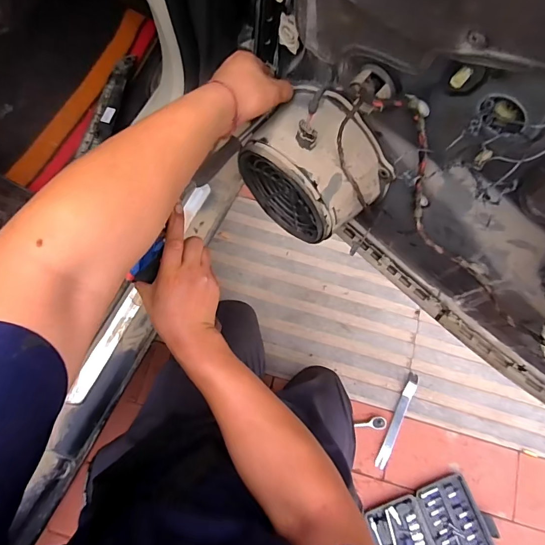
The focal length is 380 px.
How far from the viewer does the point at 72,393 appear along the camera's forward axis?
59.2 centimetres

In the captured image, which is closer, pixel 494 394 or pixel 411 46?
pixel 411 46

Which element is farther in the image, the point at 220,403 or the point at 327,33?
the point at 220,403

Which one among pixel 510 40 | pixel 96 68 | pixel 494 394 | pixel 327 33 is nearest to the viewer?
pixel 510 40

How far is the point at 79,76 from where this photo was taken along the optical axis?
870 millimetres

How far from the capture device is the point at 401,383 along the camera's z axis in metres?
0.96

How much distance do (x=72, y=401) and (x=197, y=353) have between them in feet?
0.94

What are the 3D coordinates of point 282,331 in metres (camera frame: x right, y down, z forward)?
(0.024, 0.148, 0.958)

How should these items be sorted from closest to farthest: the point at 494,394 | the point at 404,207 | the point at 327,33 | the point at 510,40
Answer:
the point at 510,40 → the point at 327,33 → the point at 404,207 → the point at 494,394

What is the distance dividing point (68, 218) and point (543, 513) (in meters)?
1.18

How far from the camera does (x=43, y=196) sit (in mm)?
248

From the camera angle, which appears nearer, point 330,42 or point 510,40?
point 510,40

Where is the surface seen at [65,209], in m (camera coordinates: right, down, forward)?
(-0.133, -0.040, 0.244)

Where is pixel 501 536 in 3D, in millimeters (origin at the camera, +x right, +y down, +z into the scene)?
(516, 599, 888)

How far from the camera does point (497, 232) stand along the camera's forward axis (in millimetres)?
434

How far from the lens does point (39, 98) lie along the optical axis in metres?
0.84

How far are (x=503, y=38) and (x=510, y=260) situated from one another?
26.8 centimetres

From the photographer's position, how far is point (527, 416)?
983mm

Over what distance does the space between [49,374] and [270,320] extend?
0.77 meters

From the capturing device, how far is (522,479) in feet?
3.07

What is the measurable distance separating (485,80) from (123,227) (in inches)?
11.78

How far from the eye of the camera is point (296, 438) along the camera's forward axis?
407mm

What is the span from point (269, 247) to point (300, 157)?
60.4 centimetres
